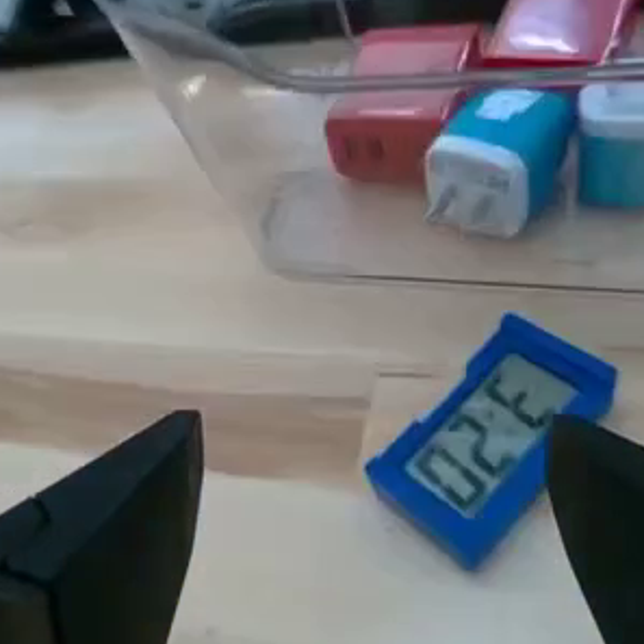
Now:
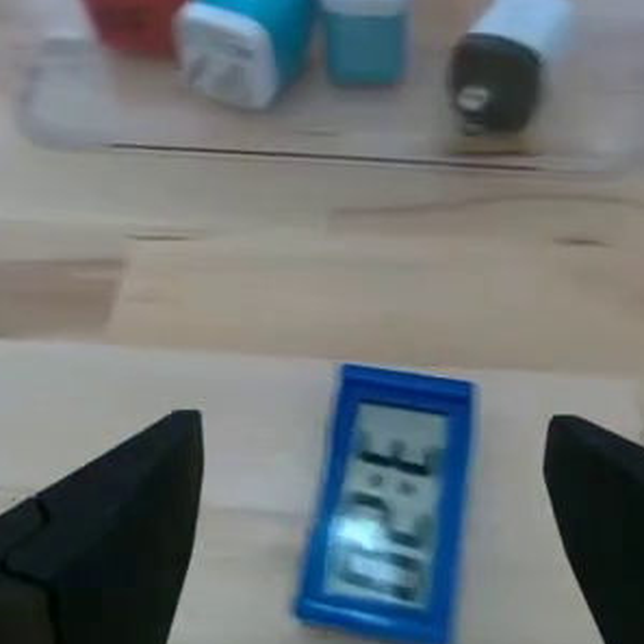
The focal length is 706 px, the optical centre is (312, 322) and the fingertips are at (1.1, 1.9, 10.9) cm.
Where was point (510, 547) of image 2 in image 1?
out of view
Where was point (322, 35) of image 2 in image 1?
[574, 162]
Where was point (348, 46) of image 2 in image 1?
[606, 172]
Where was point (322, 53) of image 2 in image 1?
[573, 179]
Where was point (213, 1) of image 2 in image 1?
[463, 131]
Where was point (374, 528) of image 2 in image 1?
out of view
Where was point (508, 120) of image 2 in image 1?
out of view
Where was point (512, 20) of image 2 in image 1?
out of view
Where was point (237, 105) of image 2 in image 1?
[486, 234]
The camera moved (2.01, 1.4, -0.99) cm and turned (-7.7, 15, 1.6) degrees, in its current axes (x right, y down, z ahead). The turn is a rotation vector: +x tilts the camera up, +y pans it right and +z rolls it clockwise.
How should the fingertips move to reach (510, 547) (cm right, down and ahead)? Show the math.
Match in image 1: out of view, so can't triangulate
Depth: about 17.2 cm
Right of the camera = (x - centre x) * depth / focal length = (510 - 312) * 17.2 / 706 = 4.8 cm
Down from the camera = (y - centre y) * depth / focal length = (547 - 322) * 17.2 / 706 = 5.5 cm
From the fingertips = (right, down, depth) - fingertips = (4.8, 5.5, 17.2) - (1.1, 1.9, 10.9) = (3.7, 3.6, 6.3) cm
Between the fingers? no
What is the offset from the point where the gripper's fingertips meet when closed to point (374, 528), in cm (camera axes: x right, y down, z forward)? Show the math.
Match in image 1: out of view, so can't triangulate
Depth: about 17.2 cm
Right of the camera = (x - centre x) * depth / focal length = (374 - 312) * 17.2 / 706 = 1.5 cm
Down from the camera = (y - centre y) * depth / focal length = (528 - 322) * 17.2 / 706 = 5.0 cm
From the fingertips = (right, down, depth) - fingertips = (1.5, 5.0, 17.2) - (1.1, 1.9, 10.9) = (0.4, 3.1, 6.3) cm
Between the fingers? no
